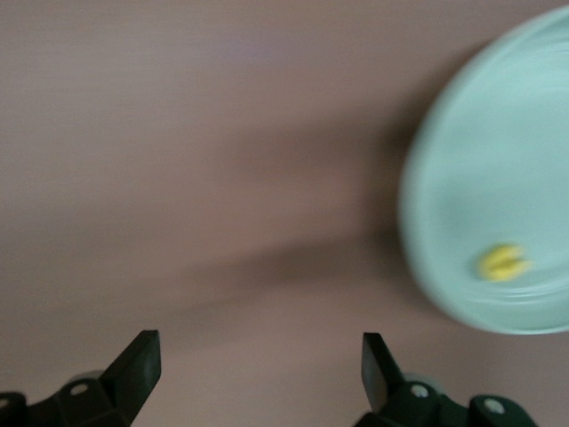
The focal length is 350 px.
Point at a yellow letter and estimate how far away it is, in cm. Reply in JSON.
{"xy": [500, 262], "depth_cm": 23.2}
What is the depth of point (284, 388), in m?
0.270
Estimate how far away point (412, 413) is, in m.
0.095
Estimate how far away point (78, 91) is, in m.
0.195
